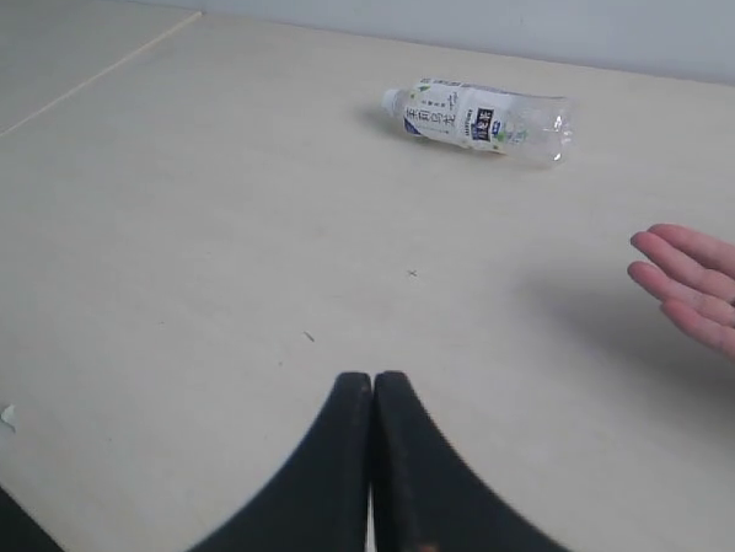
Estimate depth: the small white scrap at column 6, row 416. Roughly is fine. 51cm from the camera.
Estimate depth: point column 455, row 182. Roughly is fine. 60cm from the camera.
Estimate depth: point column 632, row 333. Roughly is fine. 45cm from the camera.
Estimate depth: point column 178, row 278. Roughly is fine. 58cm from the camera.
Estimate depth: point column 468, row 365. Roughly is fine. 46cm from the camera.
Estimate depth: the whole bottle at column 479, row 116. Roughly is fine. 58cm from the camera.
